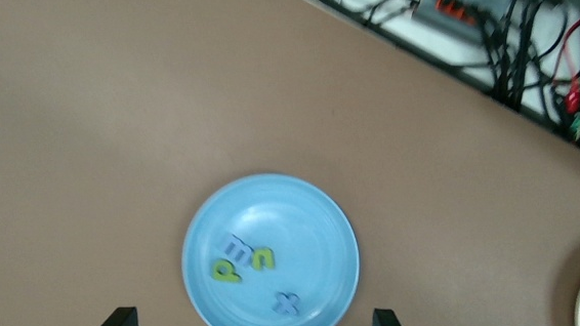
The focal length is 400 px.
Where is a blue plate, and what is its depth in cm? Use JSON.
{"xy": [271, 250], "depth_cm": 46.6}
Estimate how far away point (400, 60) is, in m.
0.481
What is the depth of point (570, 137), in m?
0.474
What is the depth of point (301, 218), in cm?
46.8
